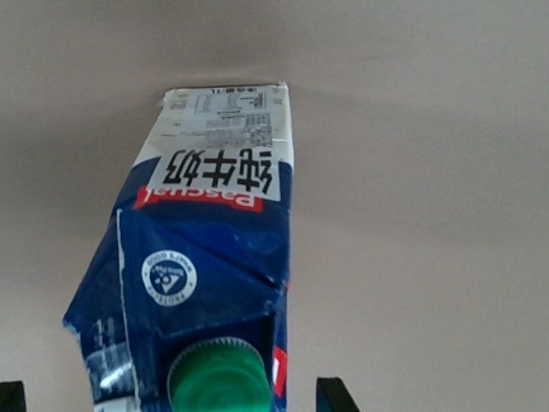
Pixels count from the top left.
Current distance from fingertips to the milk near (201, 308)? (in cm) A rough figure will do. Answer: 4
